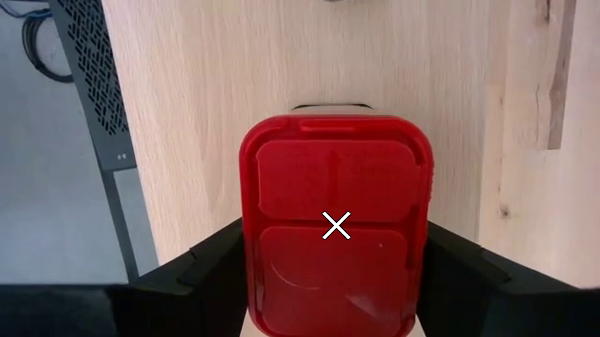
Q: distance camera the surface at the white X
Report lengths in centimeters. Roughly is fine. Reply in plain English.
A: 8 cm, roughly.
